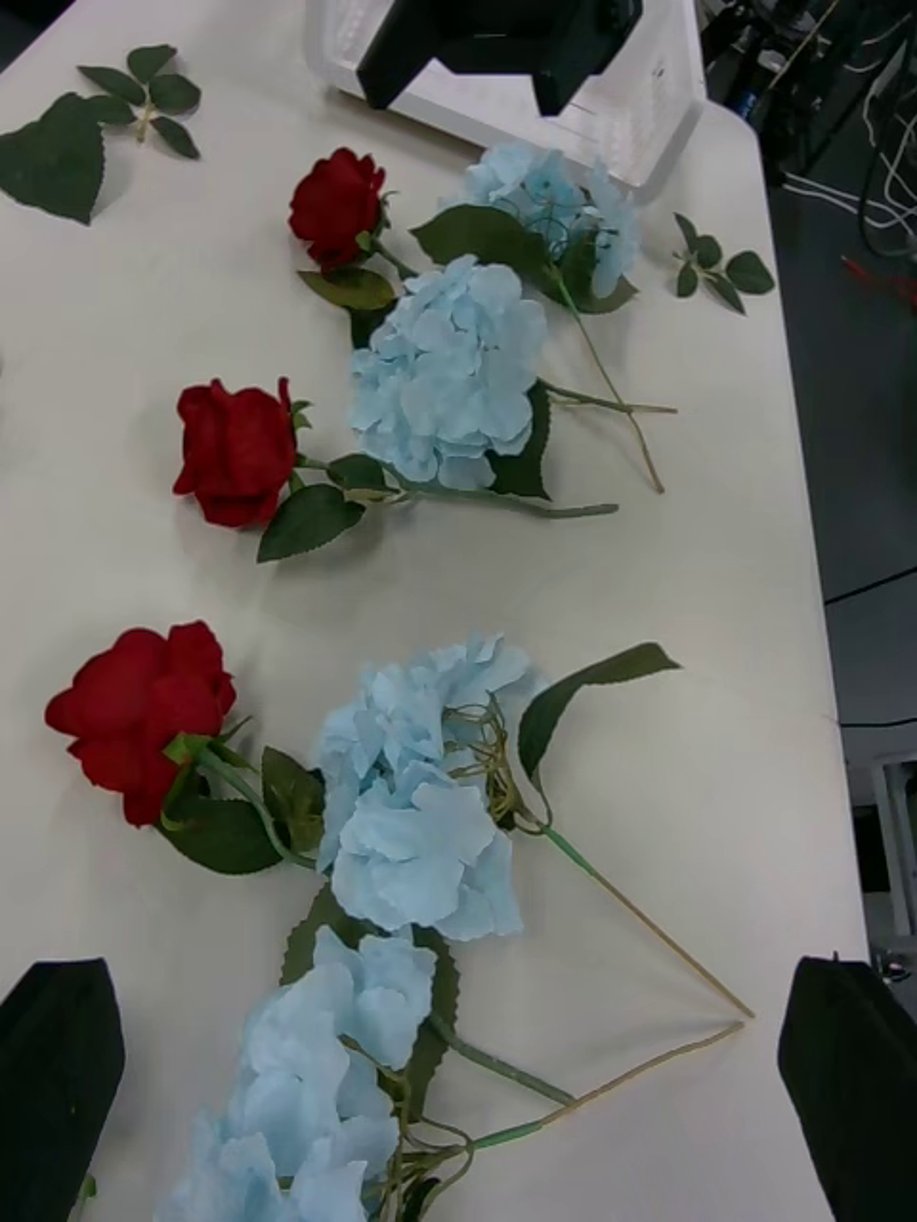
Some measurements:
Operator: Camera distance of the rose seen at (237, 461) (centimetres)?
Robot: 40.4 cm
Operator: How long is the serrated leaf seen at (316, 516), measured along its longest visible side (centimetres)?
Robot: 5.6 cm
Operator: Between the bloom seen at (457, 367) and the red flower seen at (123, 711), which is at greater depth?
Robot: the bloom
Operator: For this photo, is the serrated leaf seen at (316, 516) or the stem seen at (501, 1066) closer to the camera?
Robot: the stem
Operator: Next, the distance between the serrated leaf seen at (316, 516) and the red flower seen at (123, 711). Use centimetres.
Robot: 15.9 cm
